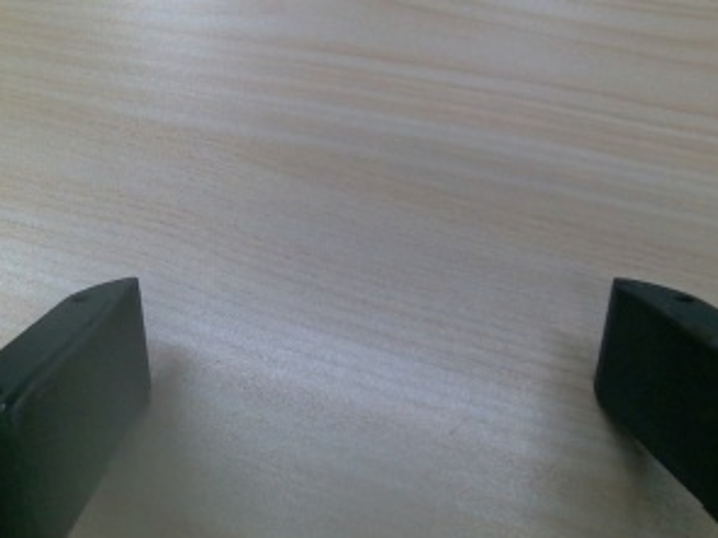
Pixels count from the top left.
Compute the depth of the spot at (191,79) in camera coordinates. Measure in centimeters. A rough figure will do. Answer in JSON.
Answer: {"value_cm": 14}
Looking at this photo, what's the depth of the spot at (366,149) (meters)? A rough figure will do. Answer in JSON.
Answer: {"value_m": 0.13}
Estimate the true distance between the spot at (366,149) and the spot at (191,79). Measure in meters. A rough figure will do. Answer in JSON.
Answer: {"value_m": 0.05}
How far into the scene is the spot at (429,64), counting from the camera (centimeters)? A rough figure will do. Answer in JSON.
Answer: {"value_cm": 14}
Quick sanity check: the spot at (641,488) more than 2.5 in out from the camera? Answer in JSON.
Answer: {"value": true}
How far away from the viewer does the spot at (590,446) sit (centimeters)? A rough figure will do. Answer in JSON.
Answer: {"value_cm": 10}
